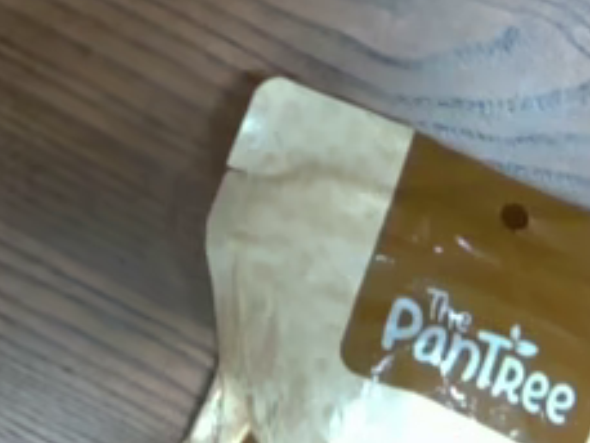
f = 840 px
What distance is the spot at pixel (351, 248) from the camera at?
8.6 in
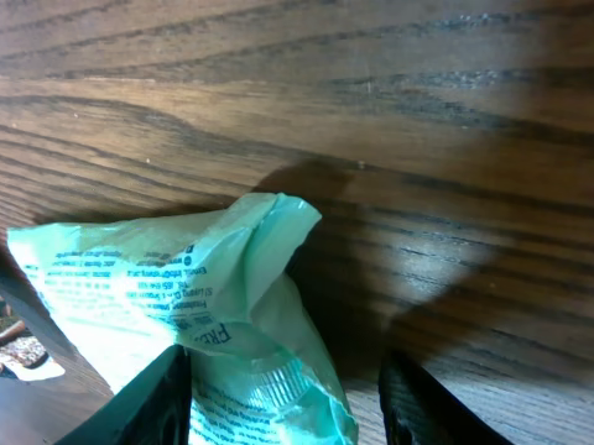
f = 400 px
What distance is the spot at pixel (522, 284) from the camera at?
2.8 in
